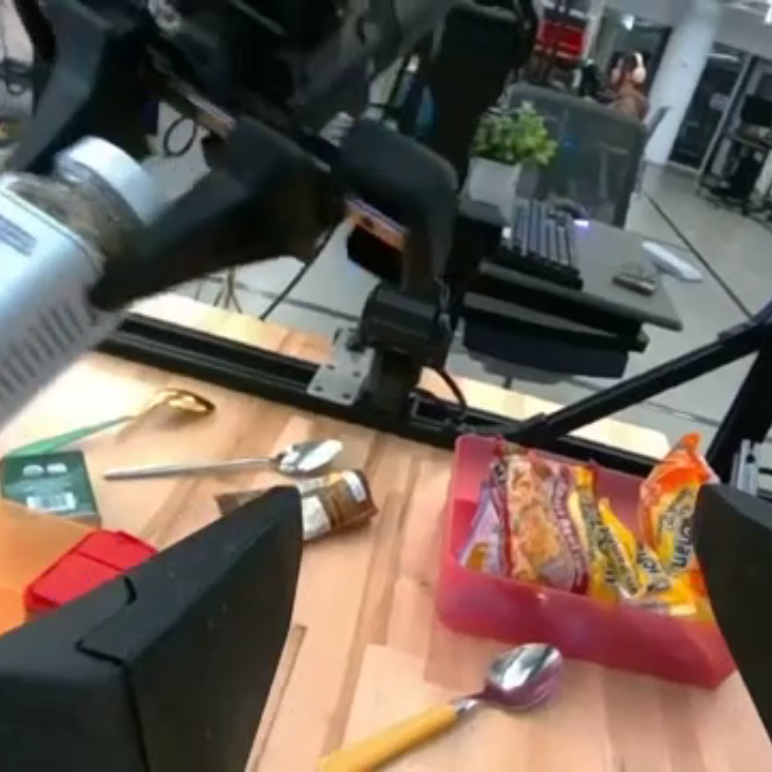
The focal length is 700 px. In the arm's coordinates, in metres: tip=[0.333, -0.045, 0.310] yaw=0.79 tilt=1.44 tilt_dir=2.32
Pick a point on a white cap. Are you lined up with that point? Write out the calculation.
White cap: at (93, 153)
Going straight down, the gripper lands: below the picture
Offset right in the picture: about -0.125 m
Offset up in the picture: about 0.141 m
Picture right, in the arm's axes = (cos(yaw), sin(yaw)) = (cos(0.79), sin(0.79)) = (0.704, 0.710)
Picture up, in the arm's axes = (-sin(yaw), cos(yaw)) = (-0.710, 0.704)
Move = offset right * picture right + offset up * picture up = -0.125 * (0.704, 0.710) + 0.141 * (-0.710, 0.704) = (-0.188, 0.011) m
Goal = tip + move = (0.333, -0.045) + (-0.188, 0.011) = (0.145, -0.034) m
Distance to move = sqrt((-0.188)^2 + 0.011^2) = 0.188 m
Lined up (within 0.02 m)? 0.188 >= 0.02, so no
